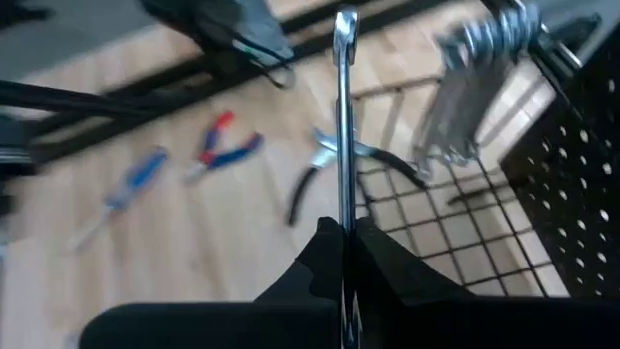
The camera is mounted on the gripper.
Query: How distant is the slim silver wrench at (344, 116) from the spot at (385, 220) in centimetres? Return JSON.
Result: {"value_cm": 26.1}
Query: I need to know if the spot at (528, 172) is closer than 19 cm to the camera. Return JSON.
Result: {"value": false}
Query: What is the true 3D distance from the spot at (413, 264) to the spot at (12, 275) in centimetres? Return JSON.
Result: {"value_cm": 52.0}
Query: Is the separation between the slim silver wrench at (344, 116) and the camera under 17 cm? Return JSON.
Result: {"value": true}
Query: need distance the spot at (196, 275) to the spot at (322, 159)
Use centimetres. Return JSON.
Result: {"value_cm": 19.6}
